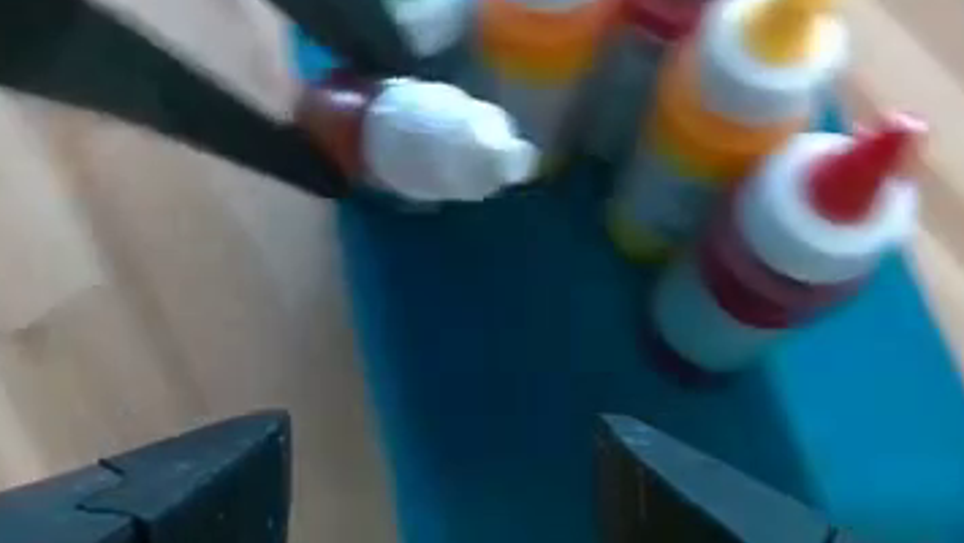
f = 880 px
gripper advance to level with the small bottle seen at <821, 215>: 7.4 cm
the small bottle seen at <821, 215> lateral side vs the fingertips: right
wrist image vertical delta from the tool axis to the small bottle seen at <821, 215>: 1.0 cm up
